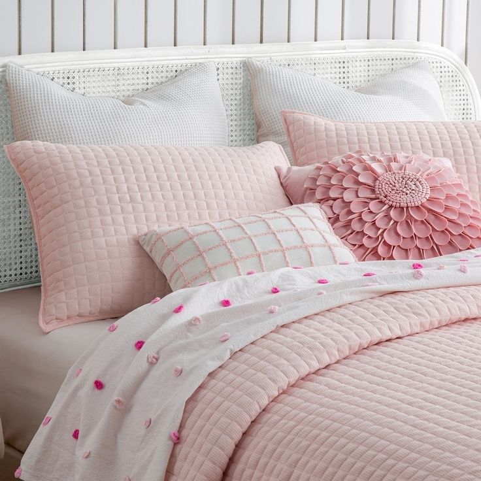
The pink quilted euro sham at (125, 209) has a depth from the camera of 121.2 in.
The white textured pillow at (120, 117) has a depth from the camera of 135.0 in.
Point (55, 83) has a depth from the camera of 135.6 in.
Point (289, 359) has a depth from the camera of 96.2 in.
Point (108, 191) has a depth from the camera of 121.4 in.
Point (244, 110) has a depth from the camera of 151.8 in.
